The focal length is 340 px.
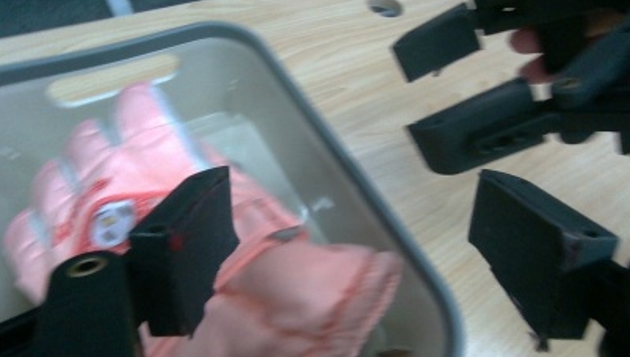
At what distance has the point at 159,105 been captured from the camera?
17.1cm

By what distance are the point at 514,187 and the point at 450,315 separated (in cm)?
10.1

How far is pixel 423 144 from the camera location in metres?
0.11

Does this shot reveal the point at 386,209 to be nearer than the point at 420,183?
Yes

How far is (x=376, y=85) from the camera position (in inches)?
14.33

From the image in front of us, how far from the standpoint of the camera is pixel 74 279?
0.06 m

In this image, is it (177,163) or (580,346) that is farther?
(580,346)

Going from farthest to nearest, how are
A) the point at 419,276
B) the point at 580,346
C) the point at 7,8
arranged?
1. the point at 7,8
2. the point at 580,346
3. the point at 419,276

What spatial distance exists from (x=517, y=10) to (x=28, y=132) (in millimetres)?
295

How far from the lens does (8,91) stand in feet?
0.67

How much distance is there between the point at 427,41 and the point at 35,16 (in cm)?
148.8

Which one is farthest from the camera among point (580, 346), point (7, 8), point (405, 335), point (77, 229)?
point (7, 8)

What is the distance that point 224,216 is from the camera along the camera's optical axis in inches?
3.65

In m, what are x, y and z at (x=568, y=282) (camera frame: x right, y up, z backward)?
(0.051, -0.021, -0.066)

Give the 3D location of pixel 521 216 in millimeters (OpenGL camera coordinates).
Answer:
(48, -9, -78)

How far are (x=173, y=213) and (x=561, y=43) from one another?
0.18m

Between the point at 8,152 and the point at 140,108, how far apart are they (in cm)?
12.5

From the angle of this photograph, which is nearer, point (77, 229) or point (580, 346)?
point (77, 229)

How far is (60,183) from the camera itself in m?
0.16

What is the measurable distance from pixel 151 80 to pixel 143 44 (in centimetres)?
3.1

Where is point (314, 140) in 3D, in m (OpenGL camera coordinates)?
(0.000, 0.025, -0.218)

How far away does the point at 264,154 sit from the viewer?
291 mm

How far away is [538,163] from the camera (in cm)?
34.0
